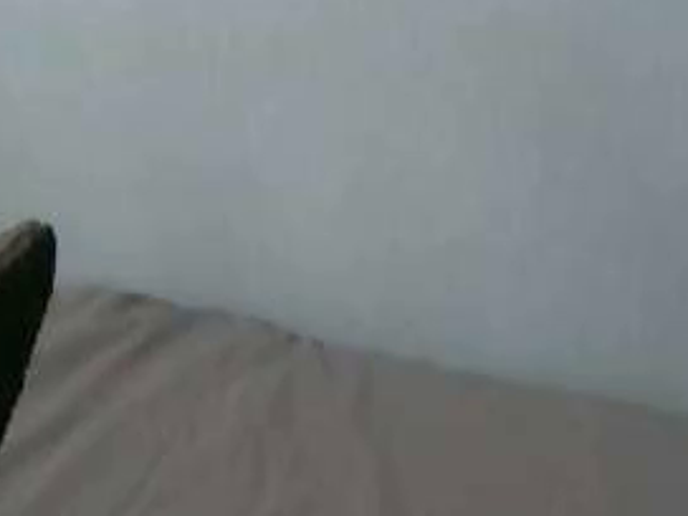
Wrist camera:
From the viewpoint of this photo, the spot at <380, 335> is 742 millimetres away.
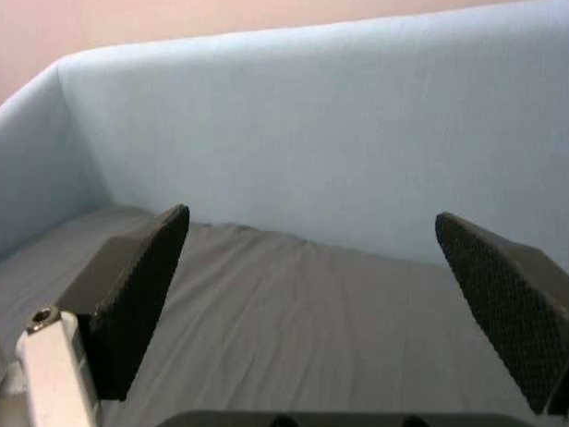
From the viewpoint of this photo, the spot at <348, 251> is 654 millimetres away.
